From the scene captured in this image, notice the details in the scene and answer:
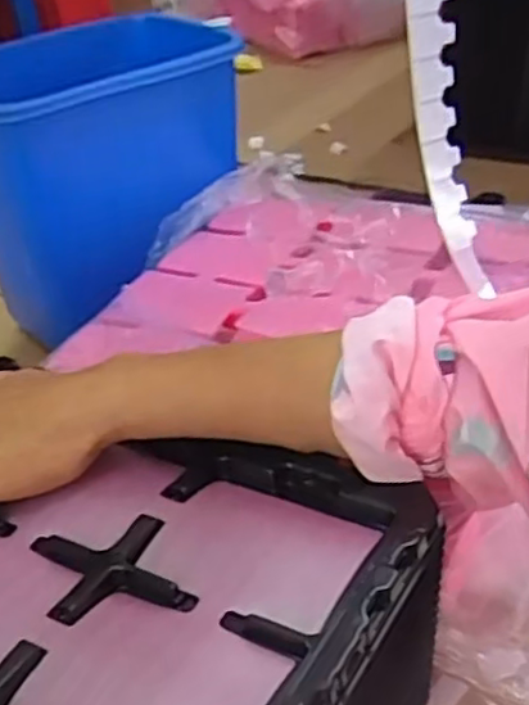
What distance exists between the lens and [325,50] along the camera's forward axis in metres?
1.509

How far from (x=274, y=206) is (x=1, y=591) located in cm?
44.0

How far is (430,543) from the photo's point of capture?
34.9cm

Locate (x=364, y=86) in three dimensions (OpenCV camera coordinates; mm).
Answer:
(159, -409, 1412)

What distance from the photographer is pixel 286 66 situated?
57.35 inches

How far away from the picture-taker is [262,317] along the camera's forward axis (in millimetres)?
566

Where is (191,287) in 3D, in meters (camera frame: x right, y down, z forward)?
(-0.053, -0.044, 0.616)

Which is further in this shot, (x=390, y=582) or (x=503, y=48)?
(x=503, y=48)

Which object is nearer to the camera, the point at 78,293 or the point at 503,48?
the point at 78,293

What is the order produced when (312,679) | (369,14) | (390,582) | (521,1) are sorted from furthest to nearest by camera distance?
(369,14) → (521,1) → (390,582) → (312,679)

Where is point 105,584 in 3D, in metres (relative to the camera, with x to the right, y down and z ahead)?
(-0.068, 0.100, 0.338)

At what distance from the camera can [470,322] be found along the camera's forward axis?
0.368m

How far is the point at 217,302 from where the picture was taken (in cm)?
58.9

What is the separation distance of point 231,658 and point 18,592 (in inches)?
4.01

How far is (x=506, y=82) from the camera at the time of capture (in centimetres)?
100.1

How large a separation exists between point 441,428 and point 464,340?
0.038 meters

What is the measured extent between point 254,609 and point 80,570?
0.082 metres

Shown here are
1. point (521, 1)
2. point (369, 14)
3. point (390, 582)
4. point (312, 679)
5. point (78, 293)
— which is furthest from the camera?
point (369, 14)

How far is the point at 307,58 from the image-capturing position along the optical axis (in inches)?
59.08

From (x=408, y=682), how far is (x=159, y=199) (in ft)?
1.692

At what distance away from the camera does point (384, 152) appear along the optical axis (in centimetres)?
115.2

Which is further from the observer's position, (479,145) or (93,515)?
(479,145)

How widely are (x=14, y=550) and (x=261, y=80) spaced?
1.151 meters
